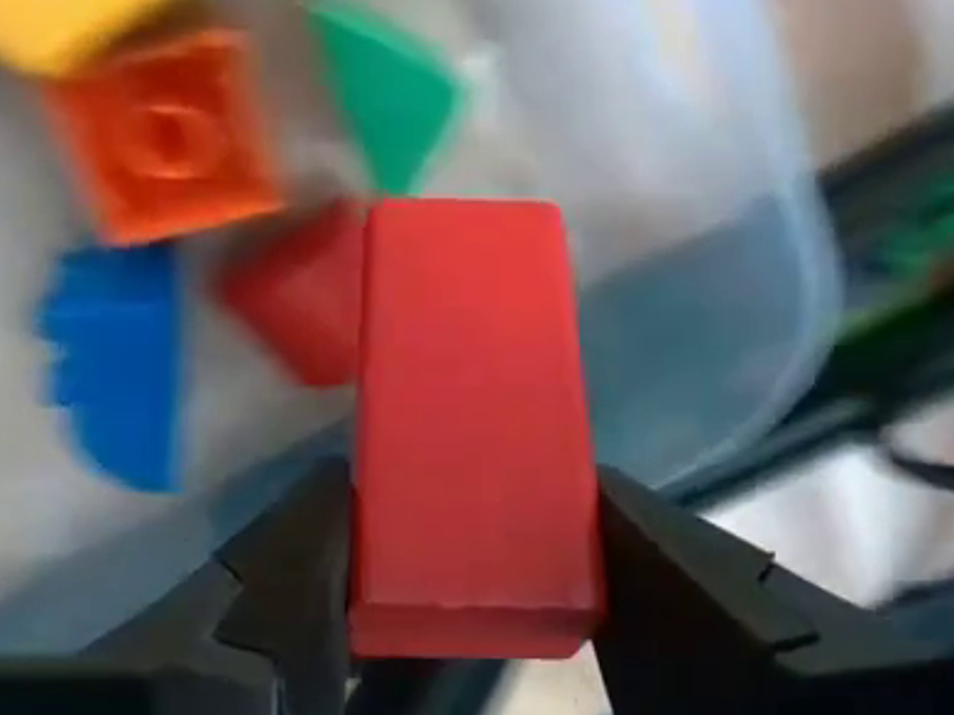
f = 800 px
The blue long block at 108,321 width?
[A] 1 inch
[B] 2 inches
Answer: A
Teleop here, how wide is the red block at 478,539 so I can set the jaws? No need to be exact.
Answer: 1 inch
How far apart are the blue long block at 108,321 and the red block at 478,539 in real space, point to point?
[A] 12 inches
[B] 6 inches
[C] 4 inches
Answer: C
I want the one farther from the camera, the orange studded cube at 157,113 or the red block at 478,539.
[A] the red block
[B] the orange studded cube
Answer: B
